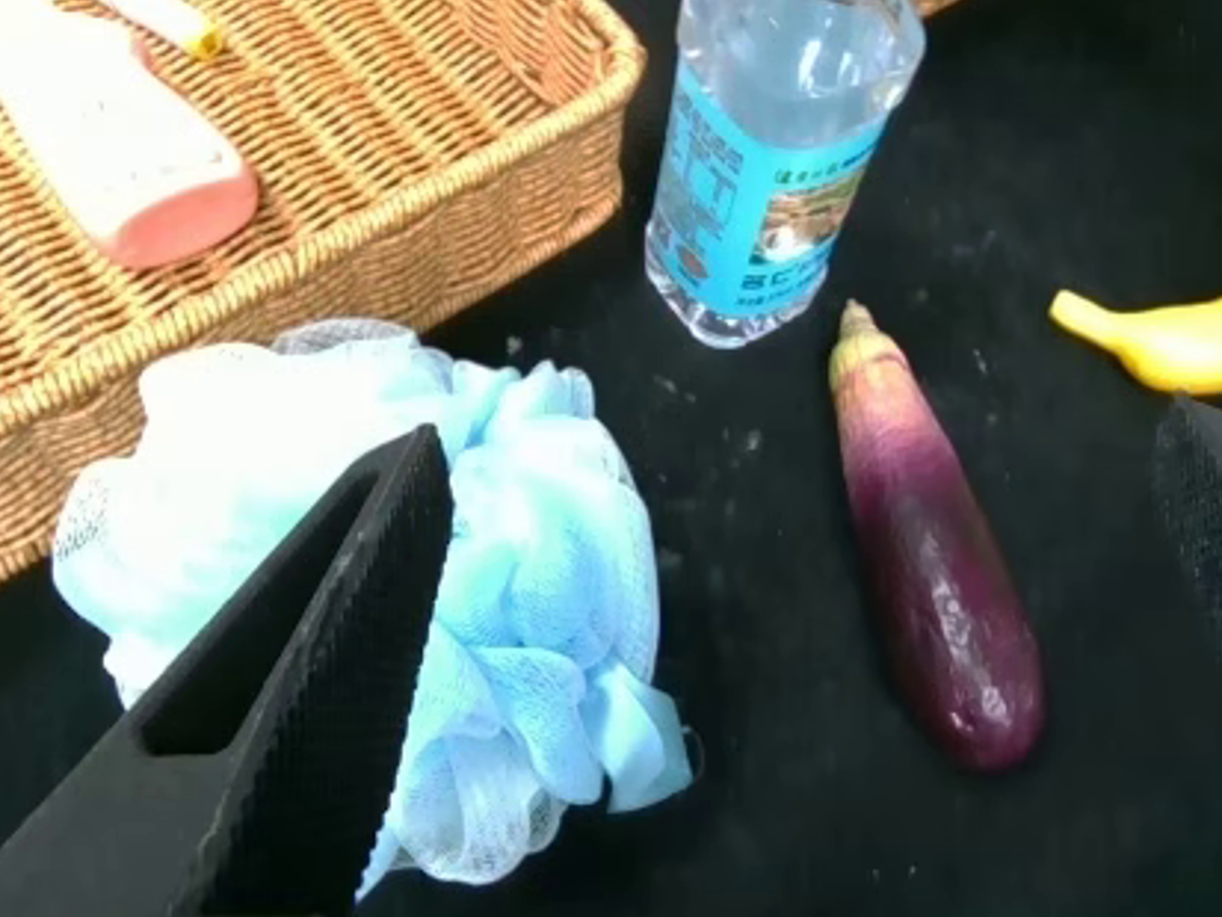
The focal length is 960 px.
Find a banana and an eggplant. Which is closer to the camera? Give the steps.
Banana: pixel (1205, 347), depth: about 36.4 cm
Eggplant: pixel (963, 646), depth: about 28.2 cm
Depths: 28.2 < 36.4
Closer to the camera: eggplant
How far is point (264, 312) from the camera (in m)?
0.271
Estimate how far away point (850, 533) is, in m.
0.328
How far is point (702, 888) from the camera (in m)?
0.270
